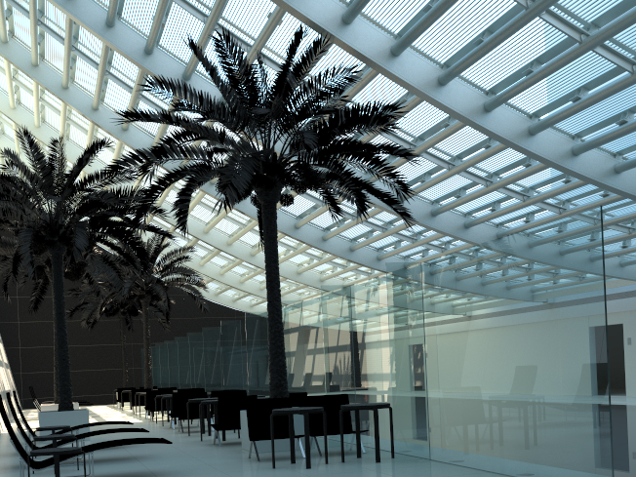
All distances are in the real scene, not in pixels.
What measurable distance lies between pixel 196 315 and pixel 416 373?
112 ft

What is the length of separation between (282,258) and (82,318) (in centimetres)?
1202

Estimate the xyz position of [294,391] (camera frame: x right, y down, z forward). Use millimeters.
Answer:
(-474, 2974, 16398)

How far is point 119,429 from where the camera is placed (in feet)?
44.3

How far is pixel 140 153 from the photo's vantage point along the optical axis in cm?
1389

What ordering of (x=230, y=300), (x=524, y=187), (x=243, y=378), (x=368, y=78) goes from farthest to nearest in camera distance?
(x=230, y=300) > (x=243, y=378) > (x=524, y=187) > (x=368, y=78)

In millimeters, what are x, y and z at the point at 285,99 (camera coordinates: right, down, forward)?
(-527, -2248, 14655)

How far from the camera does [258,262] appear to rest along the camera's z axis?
32535mm

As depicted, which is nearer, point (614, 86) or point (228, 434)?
point (614, 86)

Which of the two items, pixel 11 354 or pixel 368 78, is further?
pixel 11 354

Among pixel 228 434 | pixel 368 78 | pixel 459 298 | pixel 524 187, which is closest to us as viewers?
pixel 459 298

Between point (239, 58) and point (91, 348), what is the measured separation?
3147 centimetres

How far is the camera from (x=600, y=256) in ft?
25.2

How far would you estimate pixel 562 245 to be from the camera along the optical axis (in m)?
8.26

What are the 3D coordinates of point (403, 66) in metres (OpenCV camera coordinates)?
(1.46, -2.86, 14.97)

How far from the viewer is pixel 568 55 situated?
1293 cm

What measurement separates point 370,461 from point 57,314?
32.5 ft

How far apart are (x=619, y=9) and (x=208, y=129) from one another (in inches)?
250

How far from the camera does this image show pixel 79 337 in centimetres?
4234

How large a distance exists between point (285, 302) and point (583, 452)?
945 centimetres

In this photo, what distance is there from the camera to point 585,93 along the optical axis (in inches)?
561

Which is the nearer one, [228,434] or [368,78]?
[368,78]

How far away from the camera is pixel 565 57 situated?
1300 cm
